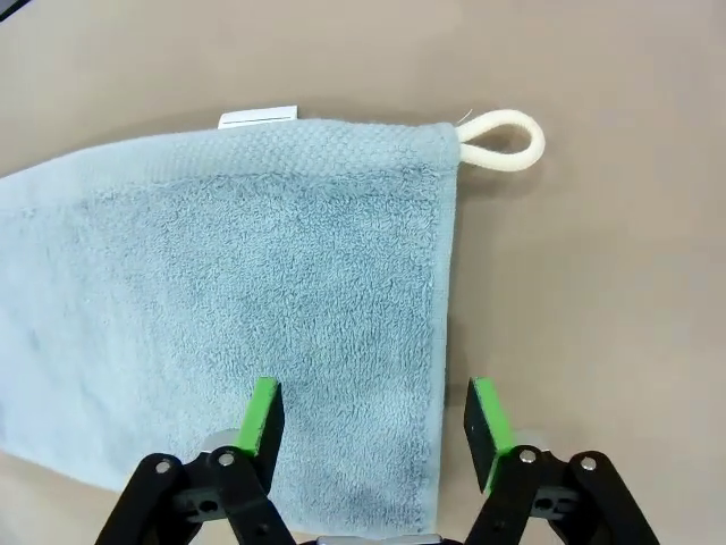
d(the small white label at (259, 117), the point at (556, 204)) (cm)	11
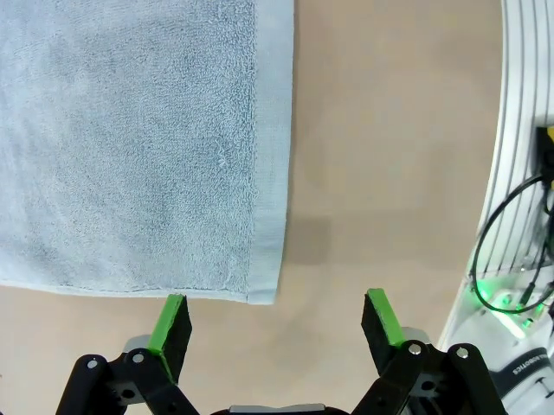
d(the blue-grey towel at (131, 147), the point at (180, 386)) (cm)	20
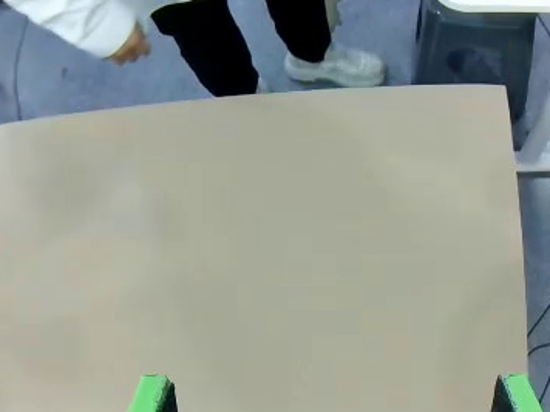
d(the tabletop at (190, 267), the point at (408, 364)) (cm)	27
